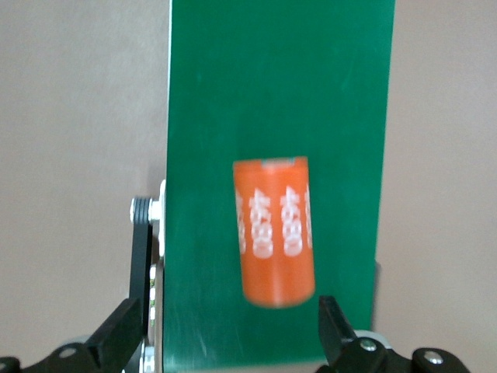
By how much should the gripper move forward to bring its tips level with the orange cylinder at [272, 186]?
1.4 cm.
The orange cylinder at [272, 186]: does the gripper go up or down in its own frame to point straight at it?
Up.
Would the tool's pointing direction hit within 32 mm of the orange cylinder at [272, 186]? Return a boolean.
False
